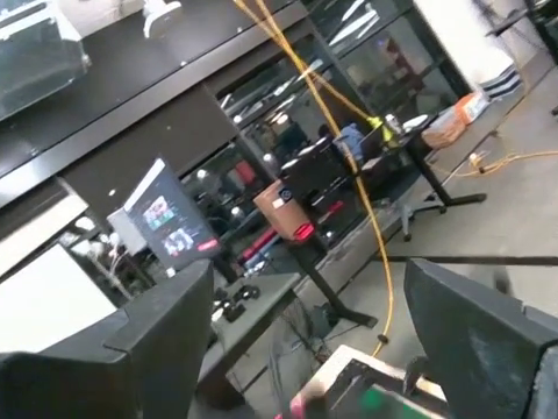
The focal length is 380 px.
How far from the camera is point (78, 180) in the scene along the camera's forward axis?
10.625 feet

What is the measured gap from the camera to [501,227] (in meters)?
2.513

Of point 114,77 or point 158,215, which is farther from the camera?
point 114,77

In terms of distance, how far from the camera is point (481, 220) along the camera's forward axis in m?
2.747

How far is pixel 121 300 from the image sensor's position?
315.3 cm

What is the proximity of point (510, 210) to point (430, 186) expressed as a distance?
82.6cm

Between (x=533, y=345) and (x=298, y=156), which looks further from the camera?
(x=298, y=156)

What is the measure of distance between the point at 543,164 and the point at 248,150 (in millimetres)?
2492

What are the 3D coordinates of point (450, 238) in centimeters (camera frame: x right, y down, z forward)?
(129.8, 21.5, 283.5)

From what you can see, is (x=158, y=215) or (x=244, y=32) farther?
(x=244, y=32)

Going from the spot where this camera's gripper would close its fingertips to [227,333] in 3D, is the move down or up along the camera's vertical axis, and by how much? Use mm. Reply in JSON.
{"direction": "down", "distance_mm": 341}

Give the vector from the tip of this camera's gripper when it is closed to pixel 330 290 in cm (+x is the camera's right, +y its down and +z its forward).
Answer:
(38.9, 60.4, 279.4)

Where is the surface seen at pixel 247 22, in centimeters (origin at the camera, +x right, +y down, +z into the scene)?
(-32.9, -193.0, 388.1)

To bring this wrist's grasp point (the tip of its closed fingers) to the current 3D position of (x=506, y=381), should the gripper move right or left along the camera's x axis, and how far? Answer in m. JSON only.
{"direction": "right", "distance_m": 0.029}

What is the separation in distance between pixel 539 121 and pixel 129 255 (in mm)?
4009

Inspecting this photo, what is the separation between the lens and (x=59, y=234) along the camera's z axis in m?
3.176

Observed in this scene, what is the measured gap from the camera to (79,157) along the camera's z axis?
10.586 ft

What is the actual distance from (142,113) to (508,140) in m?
3.523

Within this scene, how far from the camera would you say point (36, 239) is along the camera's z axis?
121.71 inches

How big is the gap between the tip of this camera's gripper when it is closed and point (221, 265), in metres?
1.530

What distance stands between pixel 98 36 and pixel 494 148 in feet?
12.885

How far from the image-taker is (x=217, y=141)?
365.6 cm

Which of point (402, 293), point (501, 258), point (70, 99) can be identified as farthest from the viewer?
point (70, 99)

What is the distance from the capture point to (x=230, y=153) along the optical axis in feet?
12.089

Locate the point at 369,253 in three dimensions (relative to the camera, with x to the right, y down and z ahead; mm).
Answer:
(845, 408, 3522)

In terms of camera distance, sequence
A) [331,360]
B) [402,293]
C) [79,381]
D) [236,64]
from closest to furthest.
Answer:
[79,381], [331,360], [402,293], [236,64]

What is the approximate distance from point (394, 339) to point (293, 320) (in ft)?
2.732
